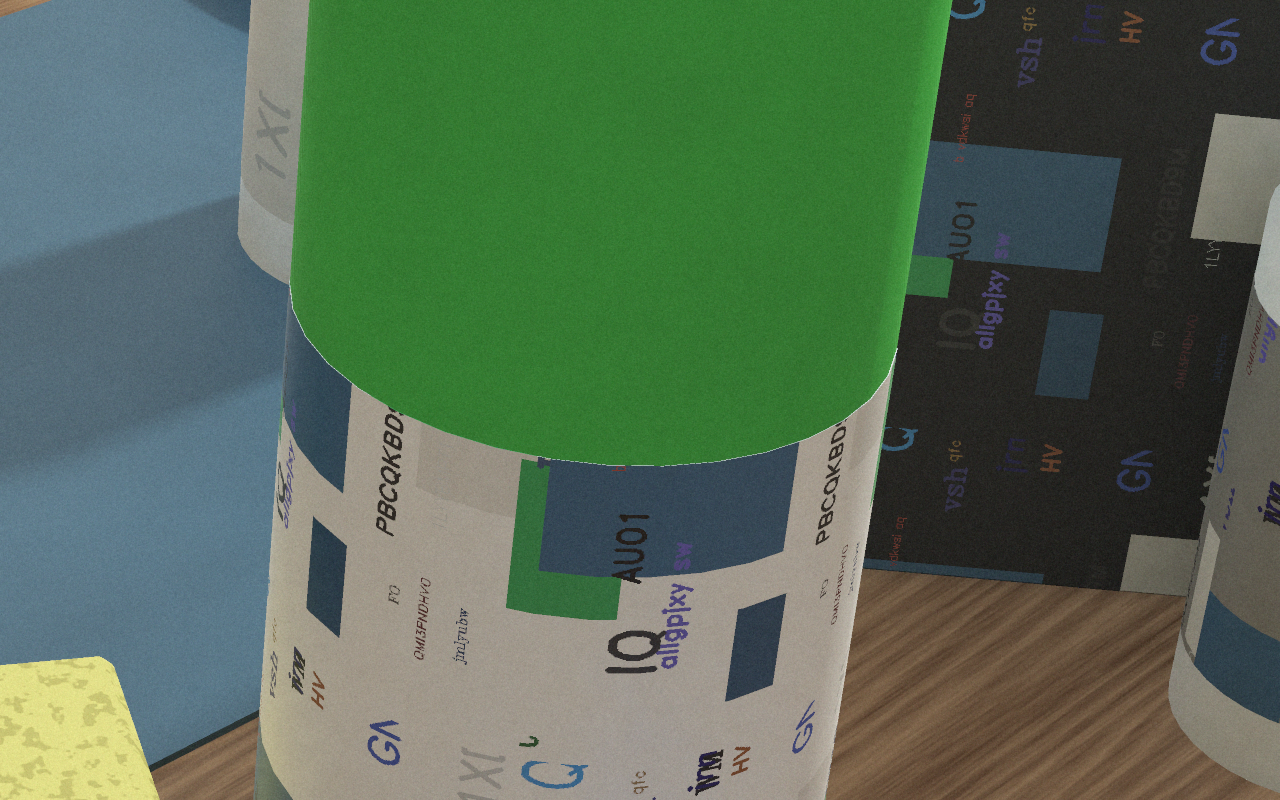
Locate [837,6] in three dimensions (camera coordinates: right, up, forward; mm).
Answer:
(25, 51, 518)

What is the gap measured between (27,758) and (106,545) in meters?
0.124

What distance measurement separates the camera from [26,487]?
805 millimetres

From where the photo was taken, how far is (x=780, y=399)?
0.548m

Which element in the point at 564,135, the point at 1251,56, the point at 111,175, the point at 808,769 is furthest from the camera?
the point at 111,175

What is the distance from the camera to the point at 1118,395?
2.593 ft

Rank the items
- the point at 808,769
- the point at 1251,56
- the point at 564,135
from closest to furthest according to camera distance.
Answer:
the point at 564,135, the point at 808,769, the point at 1251,56

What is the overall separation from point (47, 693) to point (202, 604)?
0.092 metres

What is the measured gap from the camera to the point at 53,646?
0.760 meters

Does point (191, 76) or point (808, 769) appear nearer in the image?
point (808, 769)

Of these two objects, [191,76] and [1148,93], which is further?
[191,76]

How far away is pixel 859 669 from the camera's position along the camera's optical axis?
0.784 meters

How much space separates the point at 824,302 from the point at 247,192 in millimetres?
365

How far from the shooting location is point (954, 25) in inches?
29.49

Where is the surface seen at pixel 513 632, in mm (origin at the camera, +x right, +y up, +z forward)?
(-18, -32, 560)

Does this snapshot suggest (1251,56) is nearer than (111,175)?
Yes

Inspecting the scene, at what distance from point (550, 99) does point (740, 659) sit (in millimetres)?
95

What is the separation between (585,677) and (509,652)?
0.011 m

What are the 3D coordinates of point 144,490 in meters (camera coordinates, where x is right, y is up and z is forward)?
(-0.099, -0.018, 0.809)

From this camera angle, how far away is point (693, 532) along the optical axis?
1.815 feet

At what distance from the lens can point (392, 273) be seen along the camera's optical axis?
1.778 ft

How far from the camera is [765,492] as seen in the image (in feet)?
1.823

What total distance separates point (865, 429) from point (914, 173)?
39mm
